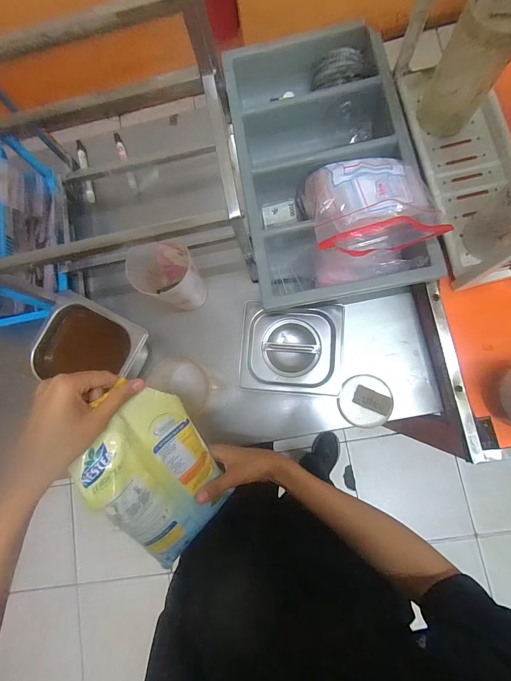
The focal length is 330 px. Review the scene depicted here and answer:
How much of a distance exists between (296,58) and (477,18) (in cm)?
32.2

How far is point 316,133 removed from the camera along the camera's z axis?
2.067 ft

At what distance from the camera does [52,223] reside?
63.0 centimetres

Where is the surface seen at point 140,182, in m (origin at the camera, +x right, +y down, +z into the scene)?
(-0.238, -0.328, 0.678)

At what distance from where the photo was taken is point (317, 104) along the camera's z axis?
60.0cm

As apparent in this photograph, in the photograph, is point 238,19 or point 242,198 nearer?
point 242,198

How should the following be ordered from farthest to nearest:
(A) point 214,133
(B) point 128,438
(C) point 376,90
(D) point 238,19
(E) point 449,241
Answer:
1. (D) point 238,19
2. (A) point 214,133
3. (C) point 376,90
4. (E) point 449,241
5. (B) point 128,438

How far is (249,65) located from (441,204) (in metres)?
0.437

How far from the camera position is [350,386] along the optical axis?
0.558 metres

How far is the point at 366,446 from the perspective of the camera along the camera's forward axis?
1.366 metres

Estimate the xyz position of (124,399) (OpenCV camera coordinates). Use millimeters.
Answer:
(-132, 59, 327)

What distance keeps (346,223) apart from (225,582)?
55.6 cm

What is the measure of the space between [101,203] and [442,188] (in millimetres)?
661

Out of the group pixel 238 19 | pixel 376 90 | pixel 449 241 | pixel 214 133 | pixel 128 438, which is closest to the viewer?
pixel 128 438

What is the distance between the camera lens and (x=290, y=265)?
0.591 m

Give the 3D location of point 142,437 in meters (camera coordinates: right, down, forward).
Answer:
(-0.120, 0.104, 0.348)

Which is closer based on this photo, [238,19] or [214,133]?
[214,133]

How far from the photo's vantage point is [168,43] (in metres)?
0.684

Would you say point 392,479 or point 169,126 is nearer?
point 169,126

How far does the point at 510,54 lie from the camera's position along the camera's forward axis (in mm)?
438

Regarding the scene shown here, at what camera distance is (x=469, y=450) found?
50.0 centimetres

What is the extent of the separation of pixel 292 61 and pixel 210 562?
88.9 centimetres

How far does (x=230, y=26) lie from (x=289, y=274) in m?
1.271
